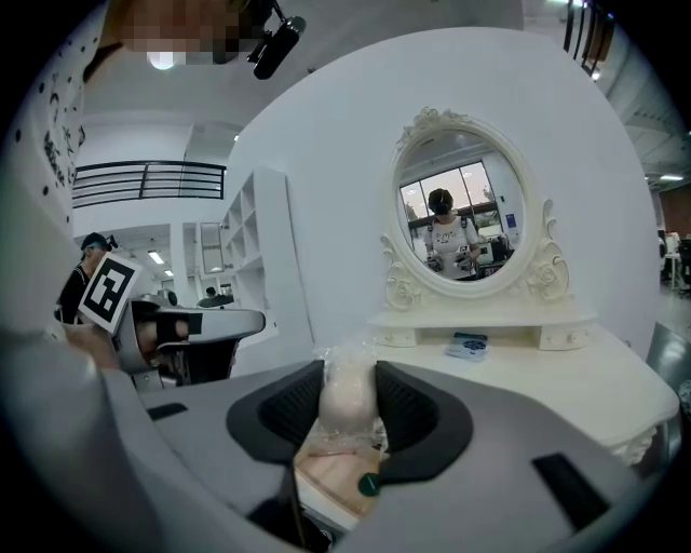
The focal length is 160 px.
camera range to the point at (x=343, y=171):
0.738 m.
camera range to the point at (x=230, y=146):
2.180 m.
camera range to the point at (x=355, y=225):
0.753 m.
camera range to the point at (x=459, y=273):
0.505 m.
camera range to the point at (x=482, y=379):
0.275 m.
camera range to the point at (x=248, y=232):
1.092 m.
